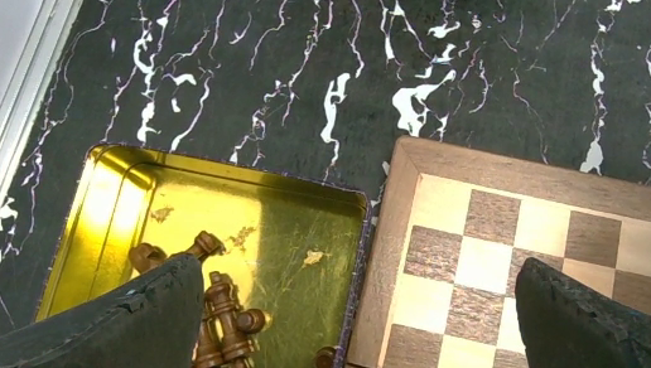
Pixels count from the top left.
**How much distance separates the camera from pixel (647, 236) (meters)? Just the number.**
0.309

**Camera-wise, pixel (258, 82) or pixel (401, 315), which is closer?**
pixel (401, 315)

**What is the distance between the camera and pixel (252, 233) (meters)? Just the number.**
0.359

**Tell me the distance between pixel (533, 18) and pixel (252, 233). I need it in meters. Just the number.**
0.246

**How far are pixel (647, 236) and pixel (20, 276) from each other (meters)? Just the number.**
0.400

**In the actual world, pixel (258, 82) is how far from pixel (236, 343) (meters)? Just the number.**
0.178

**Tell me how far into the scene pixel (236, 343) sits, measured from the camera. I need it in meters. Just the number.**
0.331

